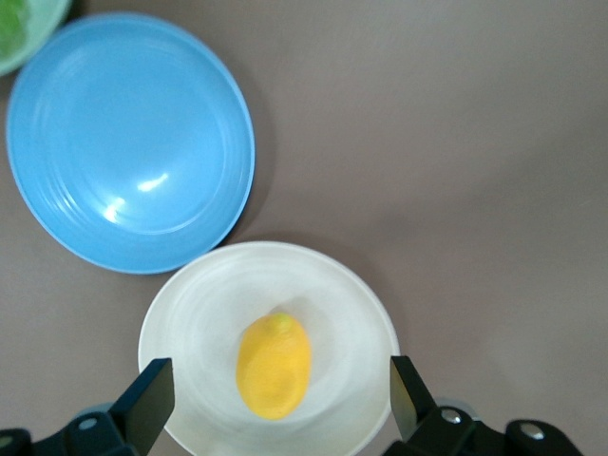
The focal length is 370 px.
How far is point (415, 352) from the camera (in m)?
0.33
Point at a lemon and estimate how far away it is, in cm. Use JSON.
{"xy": [274, 365], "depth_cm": 27.9}
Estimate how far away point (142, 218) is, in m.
0.31
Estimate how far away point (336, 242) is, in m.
0.32
